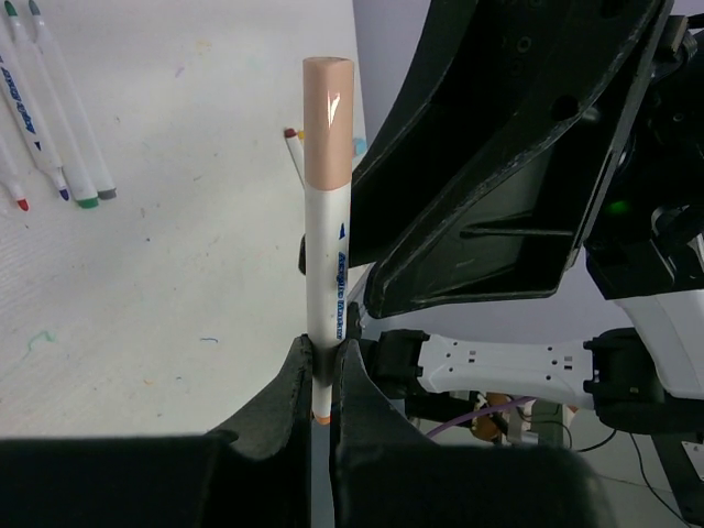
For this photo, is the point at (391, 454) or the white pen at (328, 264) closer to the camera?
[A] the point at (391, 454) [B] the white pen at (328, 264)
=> [A]
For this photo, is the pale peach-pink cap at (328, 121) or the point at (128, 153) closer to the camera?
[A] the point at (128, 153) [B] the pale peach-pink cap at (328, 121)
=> [B]
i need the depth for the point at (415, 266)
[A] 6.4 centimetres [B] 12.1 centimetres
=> [B]
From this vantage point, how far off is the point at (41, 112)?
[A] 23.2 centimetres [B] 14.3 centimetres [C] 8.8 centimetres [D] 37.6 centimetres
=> [A]
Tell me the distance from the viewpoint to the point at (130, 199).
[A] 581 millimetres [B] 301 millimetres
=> [B]
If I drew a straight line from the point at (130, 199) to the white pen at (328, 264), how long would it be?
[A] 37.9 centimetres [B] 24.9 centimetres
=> [B]
